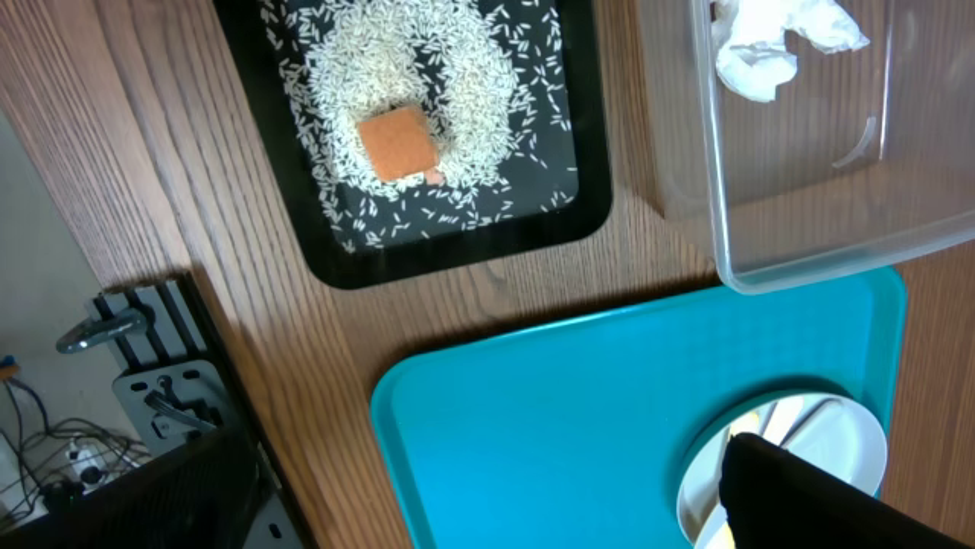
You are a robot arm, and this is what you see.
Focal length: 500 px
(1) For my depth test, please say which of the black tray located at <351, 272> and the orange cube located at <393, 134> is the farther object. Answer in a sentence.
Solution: The black tray lies farther out.
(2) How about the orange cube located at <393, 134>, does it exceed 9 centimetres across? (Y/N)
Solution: N.
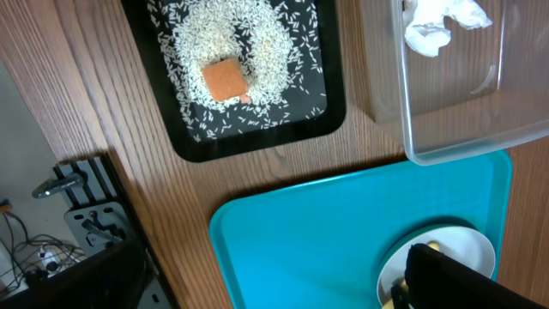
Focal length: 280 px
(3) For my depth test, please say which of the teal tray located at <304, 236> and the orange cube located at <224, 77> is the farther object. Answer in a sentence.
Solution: The teal tray lies farther out.
